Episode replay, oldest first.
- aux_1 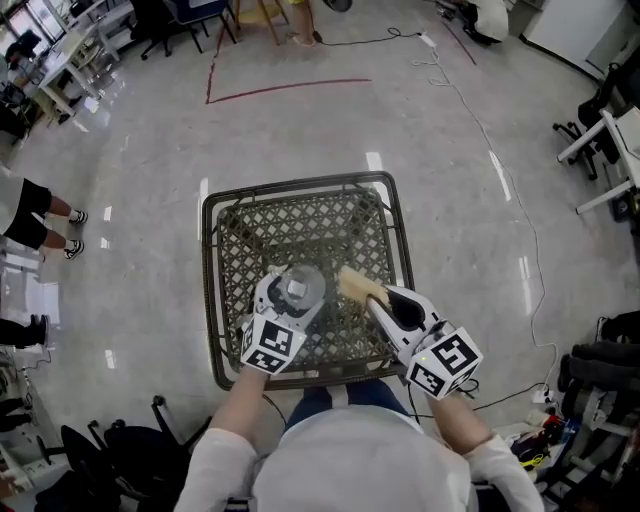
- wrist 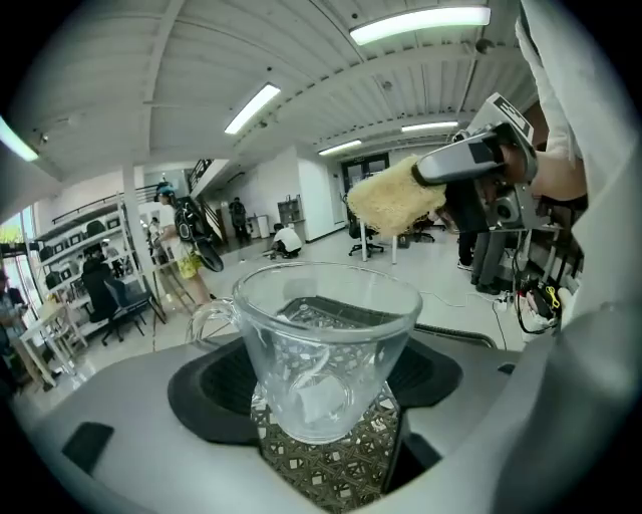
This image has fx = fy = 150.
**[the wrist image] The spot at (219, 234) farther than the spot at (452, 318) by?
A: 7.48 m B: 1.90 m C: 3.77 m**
C

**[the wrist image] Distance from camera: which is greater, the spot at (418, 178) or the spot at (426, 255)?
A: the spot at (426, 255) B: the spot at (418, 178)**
A

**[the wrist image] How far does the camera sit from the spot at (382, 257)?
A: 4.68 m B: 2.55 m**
B

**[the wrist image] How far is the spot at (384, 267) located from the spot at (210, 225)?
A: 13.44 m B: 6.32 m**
B

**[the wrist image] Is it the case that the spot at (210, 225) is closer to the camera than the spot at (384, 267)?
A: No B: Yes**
A

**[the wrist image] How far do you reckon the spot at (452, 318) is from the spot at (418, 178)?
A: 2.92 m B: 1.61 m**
B

